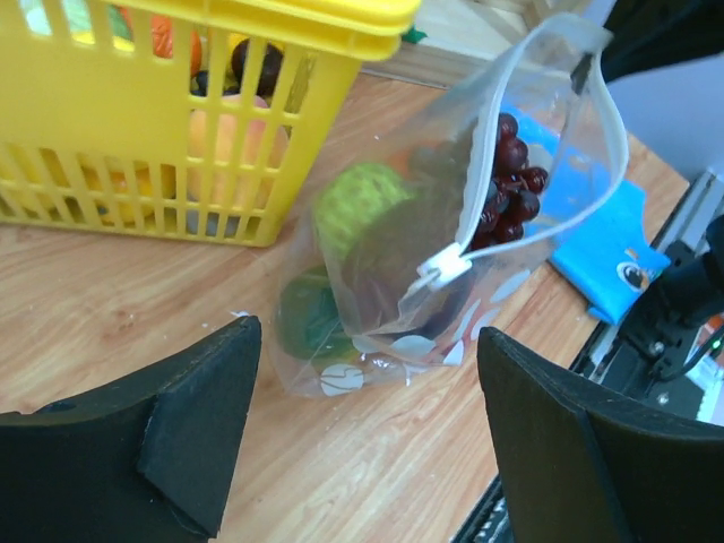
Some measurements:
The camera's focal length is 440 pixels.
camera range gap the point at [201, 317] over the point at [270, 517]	4.8 centimetres
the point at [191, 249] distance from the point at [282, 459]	17.9 centimetres
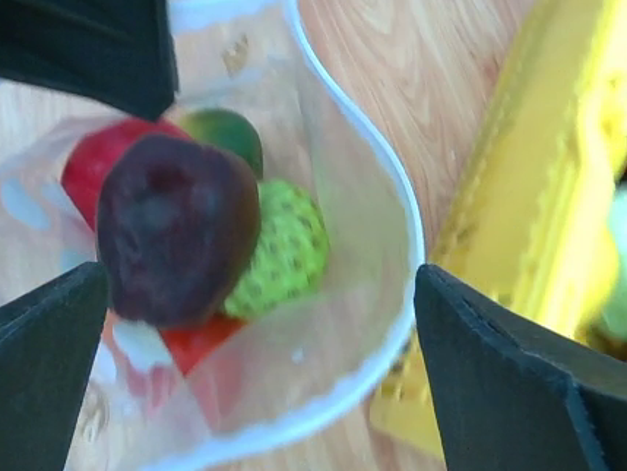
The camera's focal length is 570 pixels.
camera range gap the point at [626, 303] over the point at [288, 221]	6.3 centimetres
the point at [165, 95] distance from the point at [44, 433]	11.6 centimetres
